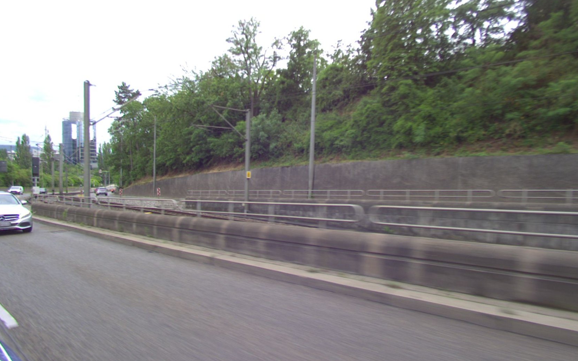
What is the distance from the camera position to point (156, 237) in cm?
898

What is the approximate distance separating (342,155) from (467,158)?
33.5 ft

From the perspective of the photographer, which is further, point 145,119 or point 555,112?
point 145,119

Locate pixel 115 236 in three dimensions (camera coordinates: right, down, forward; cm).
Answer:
(-497, 157, 984)

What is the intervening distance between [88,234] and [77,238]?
39 cm

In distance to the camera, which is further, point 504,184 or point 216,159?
point 216,159

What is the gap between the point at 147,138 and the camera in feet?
187

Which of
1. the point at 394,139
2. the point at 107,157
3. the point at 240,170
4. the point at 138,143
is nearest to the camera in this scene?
the point at 394,139

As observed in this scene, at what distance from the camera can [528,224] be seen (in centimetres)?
1149

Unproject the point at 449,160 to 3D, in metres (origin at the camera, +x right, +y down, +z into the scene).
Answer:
(9.54, -1.15, 20.91)

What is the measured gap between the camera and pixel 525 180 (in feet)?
60.2

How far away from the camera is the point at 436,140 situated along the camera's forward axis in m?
23.3

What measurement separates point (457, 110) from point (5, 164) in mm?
88829

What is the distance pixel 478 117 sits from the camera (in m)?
21.9

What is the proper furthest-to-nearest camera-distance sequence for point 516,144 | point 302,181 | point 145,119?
point 145,119 > point 302,181 > point 516,144

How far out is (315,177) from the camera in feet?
90.9

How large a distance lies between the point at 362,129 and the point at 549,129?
37.8ft

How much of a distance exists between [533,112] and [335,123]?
14.7 m

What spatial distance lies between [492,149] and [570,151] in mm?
3855

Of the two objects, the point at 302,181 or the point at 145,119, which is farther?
the point at 145,119

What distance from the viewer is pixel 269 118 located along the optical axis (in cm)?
3460

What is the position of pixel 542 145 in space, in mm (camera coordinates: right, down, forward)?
(13967, -1901, 19454)

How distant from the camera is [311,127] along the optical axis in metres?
27.8
